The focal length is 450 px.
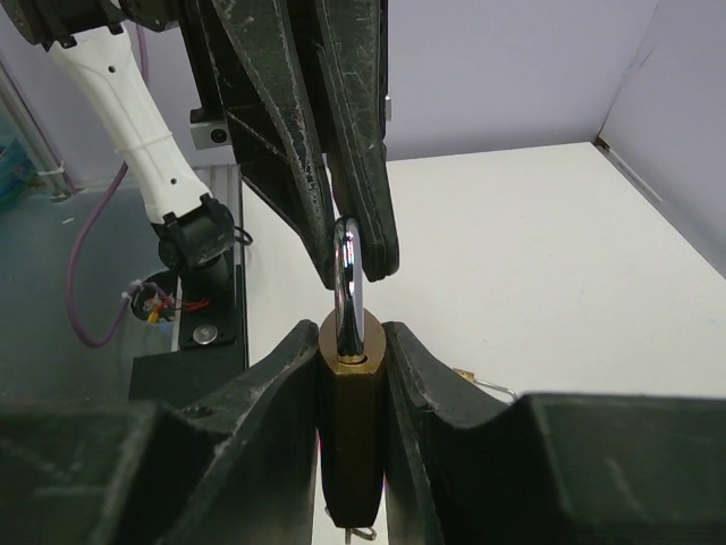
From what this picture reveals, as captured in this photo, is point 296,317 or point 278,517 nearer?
point 278,517

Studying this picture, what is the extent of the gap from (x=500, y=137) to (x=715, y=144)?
35.0cm

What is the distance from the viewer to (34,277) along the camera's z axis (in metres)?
0.629

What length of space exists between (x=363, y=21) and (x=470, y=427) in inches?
4.50

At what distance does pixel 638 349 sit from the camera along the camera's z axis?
0.571 metres

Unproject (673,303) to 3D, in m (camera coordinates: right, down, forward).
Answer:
(0.444, 0.049, 0.625)

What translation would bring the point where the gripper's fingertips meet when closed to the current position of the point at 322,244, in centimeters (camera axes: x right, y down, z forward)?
(-0.8, -2.6, -2.0)

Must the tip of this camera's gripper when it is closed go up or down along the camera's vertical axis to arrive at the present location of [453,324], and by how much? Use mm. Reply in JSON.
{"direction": "down", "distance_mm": 55}

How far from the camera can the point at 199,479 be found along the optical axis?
37 mm

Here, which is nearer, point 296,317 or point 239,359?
point 239,359

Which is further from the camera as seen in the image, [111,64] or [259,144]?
[111,64]

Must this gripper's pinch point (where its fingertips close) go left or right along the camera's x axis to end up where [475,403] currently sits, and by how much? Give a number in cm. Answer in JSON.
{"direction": "right", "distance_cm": 2.2}

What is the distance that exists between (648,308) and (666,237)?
17.4cm

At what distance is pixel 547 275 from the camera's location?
65.7 centimetres

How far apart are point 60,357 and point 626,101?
102.9 centimetres

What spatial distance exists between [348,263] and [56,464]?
8.5cm

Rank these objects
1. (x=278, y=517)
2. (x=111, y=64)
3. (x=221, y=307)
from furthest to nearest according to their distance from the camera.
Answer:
(x=221, y=307)
(x=111, y=64)
(x=278, y=517)

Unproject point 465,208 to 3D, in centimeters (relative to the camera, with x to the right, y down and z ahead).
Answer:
(17.9, -10.3, 75.7)

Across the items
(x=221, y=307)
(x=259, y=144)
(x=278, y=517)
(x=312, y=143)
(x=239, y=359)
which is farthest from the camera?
(x=221, y=307)

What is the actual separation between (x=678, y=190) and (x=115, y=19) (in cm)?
86.4

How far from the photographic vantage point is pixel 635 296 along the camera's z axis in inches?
24.87

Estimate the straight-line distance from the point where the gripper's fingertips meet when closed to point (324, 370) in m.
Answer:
0.039

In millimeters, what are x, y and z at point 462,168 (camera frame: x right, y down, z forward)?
(192, -189, 838)

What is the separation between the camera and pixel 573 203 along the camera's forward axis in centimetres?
77.3

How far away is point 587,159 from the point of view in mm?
869

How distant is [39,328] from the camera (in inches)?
22.51

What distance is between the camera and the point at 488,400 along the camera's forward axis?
0.077 meters
